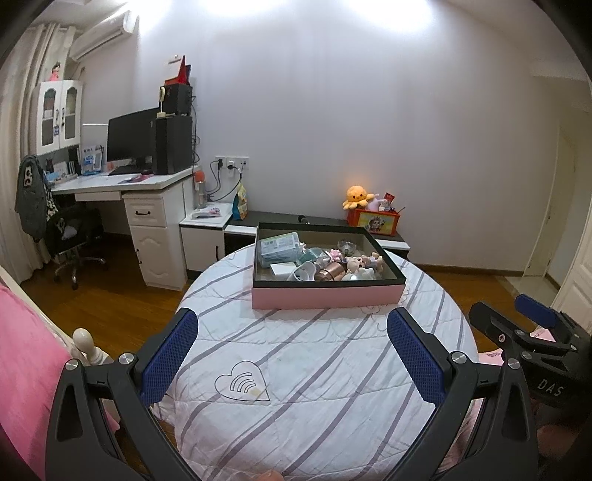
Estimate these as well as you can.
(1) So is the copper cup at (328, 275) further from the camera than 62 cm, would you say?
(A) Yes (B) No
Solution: B
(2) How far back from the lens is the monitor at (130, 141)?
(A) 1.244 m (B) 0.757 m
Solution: A
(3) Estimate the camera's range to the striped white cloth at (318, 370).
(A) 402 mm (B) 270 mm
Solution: B
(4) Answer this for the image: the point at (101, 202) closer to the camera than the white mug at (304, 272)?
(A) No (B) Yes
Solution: A
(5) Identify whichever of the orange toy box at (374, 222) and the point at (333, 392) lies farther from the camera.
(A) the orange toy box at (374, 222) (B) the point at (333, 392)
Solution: A
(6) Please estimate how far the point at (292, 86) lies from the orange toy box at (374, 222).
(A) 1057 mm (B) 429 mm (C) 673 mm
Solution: A
